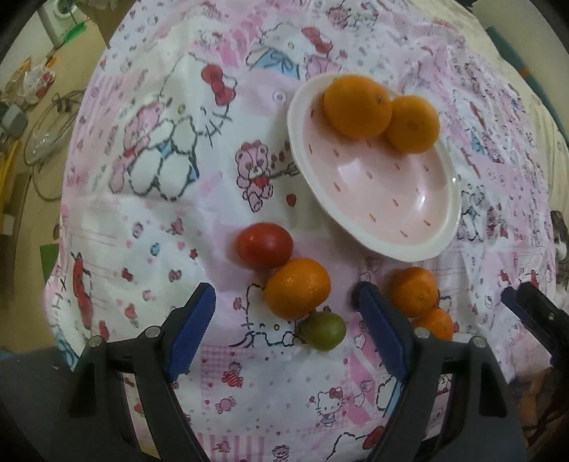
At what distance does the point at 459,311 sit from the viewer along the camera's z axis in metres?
0.178

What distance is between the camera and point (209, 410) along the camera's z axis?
4.50 inches

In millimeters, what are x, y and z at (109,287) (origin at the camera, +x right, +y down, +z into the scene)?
(-119, 39, 113)

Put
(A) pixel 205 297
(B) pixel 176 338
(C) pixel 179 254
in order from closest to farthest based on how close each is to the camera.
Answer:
1. (B) pixel 176 338
2. (A) pixel 205 297
3. (C) pixel 179 254

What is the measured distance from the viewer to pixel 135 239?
0.407 ft

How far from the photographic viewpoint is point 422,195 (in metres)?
0.199

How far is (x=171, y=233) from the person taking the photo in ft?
0.440

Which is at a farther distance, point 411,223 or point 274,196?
point 411,223

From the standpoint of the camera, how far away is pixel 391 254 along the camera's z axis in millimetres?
146

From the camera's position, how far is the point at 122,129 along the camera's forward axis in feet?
0.451

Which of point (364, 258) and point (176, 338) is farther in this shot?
point (364, 258)

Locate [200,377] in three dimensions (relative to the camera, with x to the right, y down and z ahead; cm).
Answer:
(-5.8, 10.1, 12.0)

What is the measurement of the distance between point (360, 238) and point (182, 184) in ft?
0.398

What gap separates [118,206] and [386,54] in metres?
0.353

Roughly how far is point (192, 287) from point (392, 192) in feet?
0.616

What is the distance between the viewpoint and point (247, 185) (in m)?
0.154

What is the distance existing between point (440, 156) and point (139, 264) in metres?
0.307

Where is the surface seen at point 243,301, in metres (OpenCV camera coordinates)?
(-0.028, 0.048, 0.145)

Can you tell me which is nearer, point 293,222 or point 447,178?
point 293,222

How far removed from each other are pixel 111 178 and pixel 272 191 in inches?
4.94

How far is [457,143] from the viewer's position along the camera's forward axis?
0.708 ft

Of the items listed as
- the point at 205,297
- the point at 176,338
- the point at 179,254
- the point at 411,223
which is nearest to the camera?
the point at 176,338

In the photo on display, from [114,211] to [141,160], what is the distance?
0.134 feet
